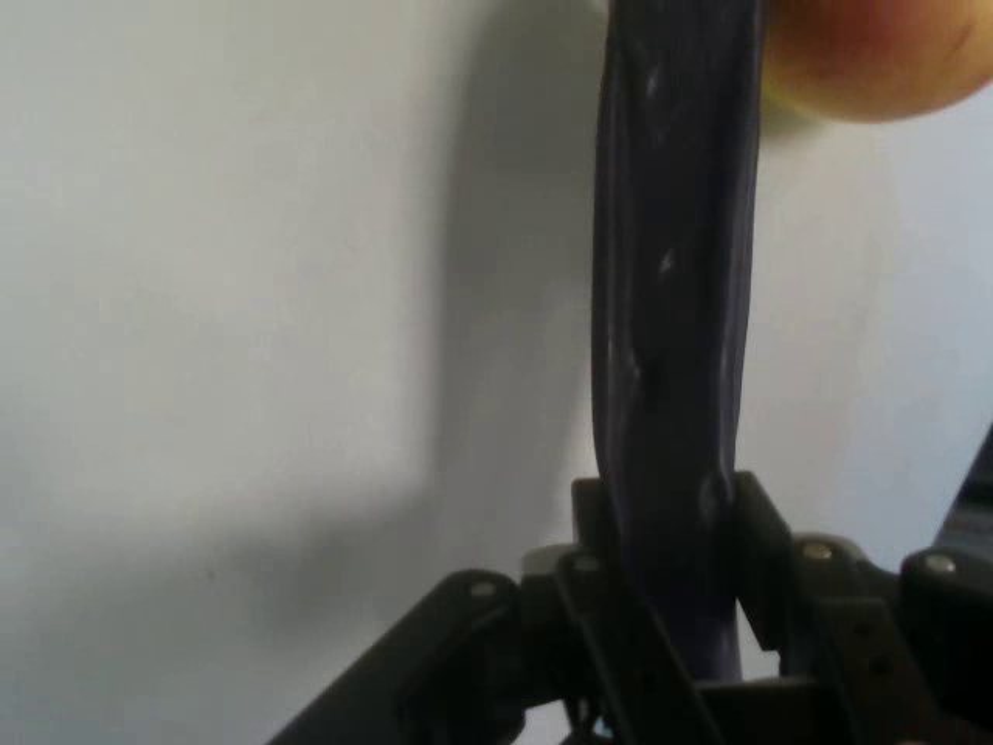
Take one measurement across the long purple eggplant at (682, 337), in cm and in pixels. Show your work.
Actual size ~ 2.7 cm
Edge pixels: (593, 334), (744, 340)
Size in pixels = sqrt((744 - 593)**2 + (340 - 334)**2) = 151 px
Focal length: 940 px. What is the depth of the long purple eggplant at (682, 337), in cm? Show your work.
Depth = focal length * actual size / size in pixels = 940 * 2.7 / 151 = 16.8 cm
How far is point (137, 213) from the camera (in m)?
0.217
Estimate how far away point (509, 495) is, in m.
0.250
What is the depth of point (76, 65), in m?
0.213
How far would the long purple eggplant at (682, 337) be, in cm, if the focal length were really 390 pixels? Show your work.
Depth = focal length * actual size / size in pixels = 390 * 2.7 / 151 = 7.0 cm
